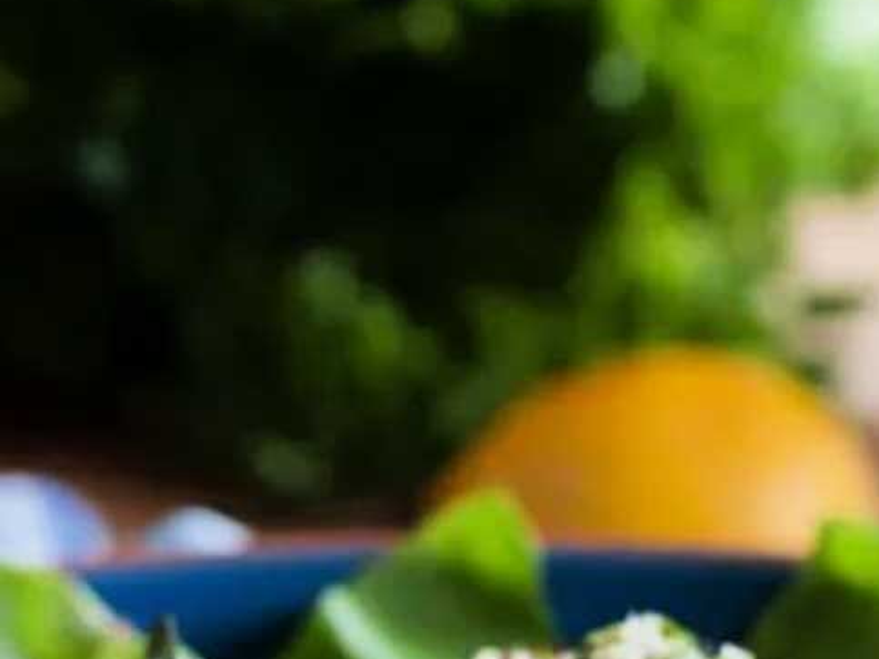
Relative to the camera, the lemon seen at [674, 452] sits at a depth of 82.2 centimetres.
